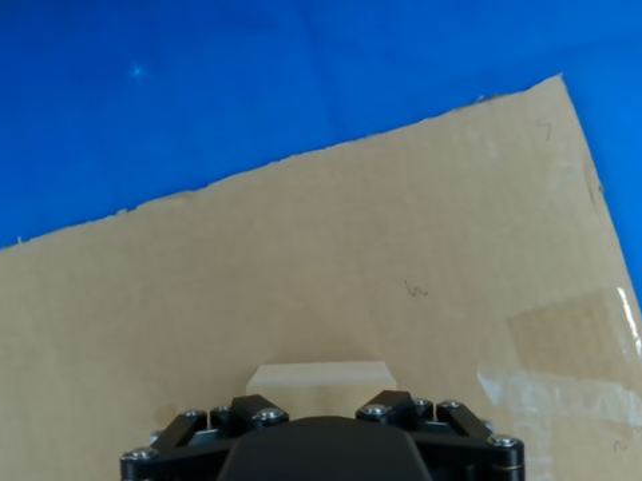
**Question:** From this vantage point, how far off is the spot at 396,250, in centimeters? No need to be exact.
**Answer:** Somewhere near 30 centimeters.

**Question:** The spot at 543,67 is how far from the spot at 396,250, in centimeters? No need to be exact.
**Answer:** About 12 centimeters, straight-line.

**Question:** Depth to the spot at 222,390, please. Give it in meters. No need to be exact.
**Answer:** Depth: 0.30 meters.

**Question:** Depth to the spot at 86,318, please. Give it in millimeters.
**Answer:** Its depth is about 303 millimeters.

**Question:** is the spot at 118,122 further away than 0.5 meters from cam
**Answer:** No.

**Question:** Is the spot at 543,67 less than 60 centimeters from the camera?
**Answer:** Yes.

